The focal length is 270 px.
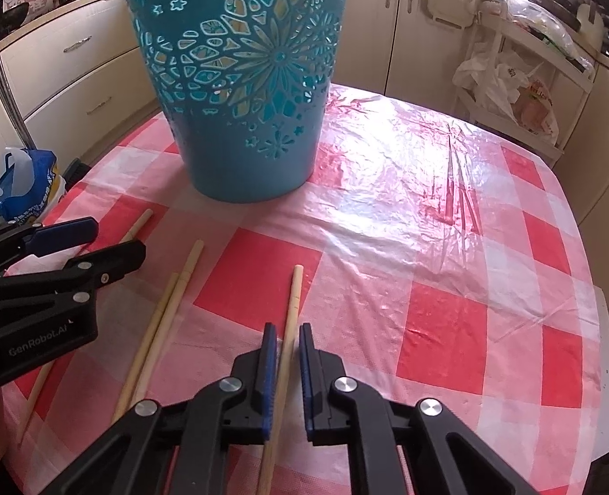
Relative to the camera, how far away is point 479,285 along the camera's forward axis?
0.481 feet

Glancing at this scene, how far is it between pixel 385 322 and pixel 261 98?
127 millimetres

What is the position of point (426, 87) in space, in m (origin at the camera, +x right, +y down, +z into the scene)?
(0.439, -0.577, 0.782)

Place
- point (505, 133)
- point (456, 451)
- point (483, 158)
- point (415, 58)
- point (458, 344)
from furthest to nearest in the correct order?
point (415, 58) > point (505, 133) > point (483, 158) > point (458, 344) > point (456, 451)

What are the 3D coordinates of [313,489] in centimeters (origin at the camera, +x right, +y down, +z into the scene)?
(0.6, 10.3, 8.2)

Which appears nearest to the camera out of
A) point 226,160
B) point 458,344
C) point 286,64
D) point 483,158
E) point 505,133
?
point 286,64

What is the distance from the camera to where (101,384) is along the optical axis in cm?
10.0

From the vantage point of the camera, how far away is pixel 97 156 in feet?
3.049

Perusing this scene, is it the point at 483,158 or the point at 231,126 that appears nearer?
the point at 231,126

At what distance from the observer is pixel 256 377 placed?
80mm

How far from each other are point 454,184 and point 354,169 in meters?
0.089

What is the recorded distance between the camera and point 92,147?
88.3 centimetres

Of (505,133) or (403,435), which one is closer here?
(403,435)

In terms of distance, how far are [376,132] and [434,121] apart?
95mm

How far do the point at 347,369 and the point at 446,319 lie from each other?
6.4 cm

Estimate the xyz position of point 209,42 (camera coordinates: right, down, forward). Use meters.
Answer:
(-0.037, -0.086, 0.085)

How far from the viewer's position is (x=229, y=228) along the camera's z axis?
0.166 m

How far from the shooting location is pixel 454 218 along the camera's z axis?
17.9 centimetres

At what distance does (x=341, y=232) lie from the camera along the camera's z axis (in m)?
0.166

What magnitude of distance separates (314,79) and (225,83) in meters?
0.046

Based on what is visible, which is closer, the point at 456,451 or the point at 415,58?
the point at 456,451

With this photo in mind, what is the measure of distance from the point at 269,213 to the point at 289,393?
0.109 m

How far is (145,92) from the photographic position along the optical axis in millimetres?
1045
